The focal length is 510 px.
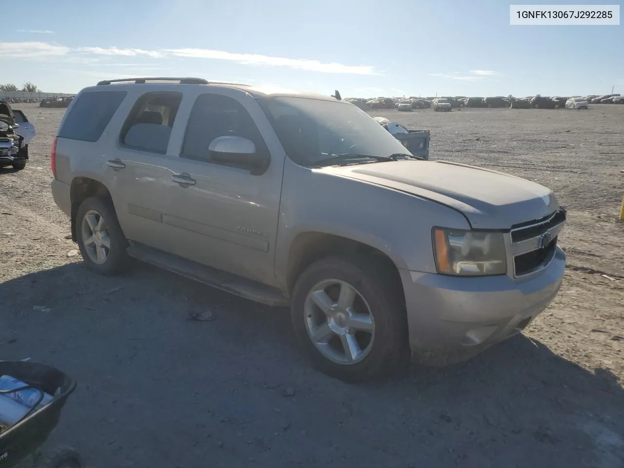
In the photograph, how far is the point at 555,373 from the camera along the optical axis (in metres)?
3.69

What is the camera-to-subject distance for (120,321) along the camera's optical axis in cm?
444

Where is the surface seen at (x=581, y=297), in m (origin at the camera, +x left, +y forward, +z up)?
(-2.60, 4.95, -0.61)

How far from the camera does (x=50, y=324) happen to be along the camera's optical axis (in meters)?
4.34

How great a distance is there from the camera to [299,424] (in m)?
3.08

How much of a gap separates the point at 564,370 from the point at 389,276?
156cm

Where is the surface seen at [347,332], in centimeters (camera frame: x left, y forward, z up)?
(-24, 347, -66)

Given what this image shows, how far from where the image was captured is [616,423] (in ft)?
10.2

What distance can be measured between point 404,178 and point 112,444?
239 centimetres

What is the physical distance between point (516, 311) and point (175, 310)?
2.95 meters

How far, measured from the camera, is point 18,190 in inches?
396

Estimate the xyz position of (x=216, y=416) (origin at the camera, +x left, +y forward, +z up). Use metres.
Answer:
(0.58, 3.13, -1.11)

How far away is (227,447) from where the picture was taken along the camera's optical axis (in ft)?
9.39

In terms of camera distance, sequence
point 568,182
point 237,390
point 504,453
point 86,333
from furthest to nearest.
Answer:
1. point 568,182
2. point 86,333
3. point 237,390
4. point 504,453

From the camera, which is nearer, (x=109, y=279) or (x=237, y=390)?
(x=237, y=390)

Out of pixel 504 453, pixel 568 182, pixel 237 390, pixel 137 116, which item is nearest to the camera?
pixel 504 453

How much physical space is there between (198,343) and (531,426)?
95.8 inches

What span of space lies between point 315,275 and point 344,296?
243mm

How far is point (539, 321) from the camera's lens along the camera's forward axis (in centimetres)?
448

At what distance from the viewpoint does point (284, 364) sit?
12.4 feet

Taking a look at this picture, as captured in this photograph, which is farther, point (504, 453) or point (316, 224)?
point (316, 224)

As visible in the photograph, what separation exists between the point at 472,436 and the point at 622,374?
1440 mm

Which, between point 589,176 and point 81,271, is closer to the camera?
point 81,271
